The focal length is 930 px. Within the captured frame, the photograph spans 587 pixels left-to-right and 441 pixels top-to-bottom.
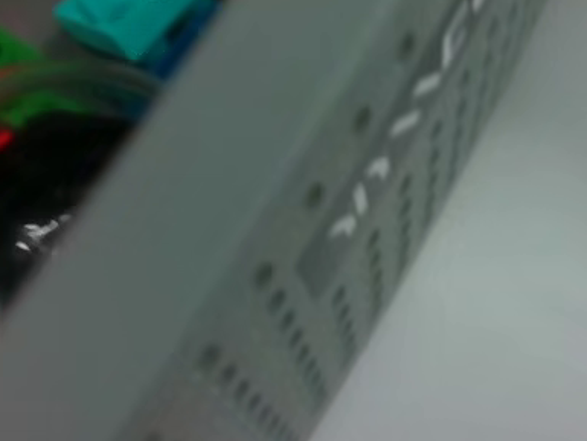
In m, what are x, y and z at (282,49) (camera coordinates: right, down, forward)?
(-0.001, -0.011, 0.063)

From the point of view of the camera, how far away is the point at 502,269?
0.713 ft

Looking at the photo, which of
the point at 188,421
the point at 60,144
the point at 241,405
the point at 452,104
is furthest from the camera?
the point at 60,144

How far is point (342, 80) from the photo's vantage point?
0.204 feet

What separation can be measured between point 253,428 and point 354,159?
50mm

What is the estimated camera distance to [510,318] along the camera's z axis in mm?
214

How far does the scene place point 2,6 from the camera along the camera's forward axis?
250 millimetres

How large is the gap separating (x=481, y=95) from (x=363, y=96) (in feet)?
0.28

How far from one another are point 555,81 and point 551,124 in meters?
0.01

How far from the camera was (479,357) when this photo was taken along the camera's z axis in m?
0.21

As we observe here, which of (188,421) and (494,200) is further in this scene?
(494,200)

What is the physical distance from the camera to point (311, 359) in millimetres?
151

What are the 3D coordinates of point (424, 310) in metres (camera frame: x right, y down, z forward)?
(0.031, 0.021, 0.216)

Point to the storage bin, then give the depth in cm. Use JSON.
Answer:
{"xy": [264, 324], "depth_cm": 10.8}

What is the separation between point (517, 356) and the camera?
0.691 feet

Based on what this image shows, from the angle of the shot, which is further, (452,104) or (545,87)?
(545,87)

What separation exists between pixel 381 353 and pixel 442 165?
0.06m

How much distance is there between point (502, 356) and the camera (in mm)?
211
